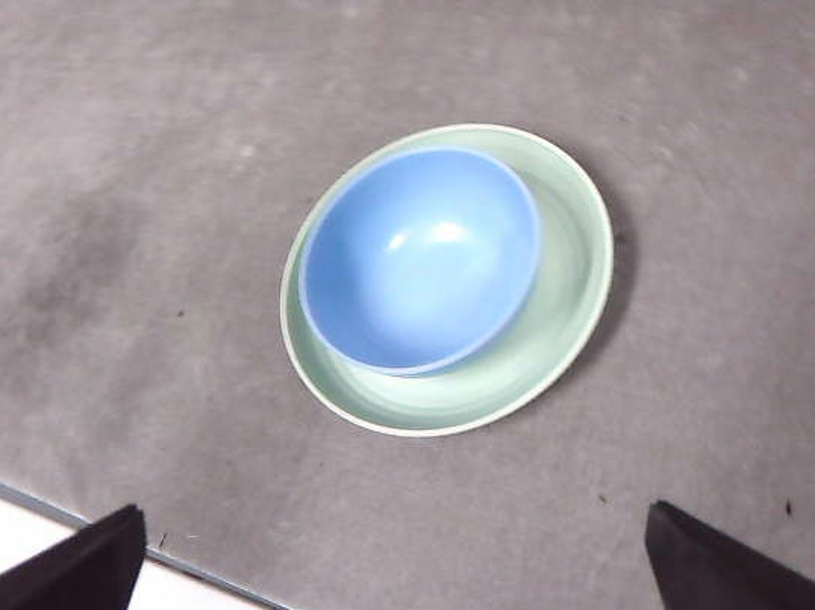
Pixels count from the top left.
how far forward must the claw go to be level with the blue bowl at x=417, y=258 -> 12.8 inches
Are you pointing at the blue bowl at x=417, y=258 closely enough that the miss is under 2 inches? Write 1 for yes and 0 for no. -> 1
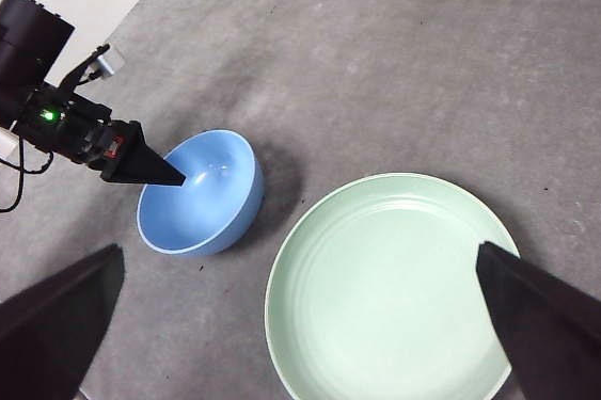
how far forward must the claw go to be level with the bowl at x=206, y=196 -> 14.2 inches
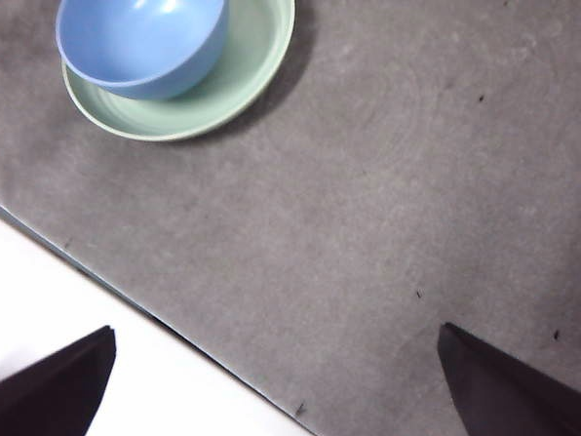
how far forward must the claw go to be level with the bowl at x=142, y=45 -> 12.3 inches
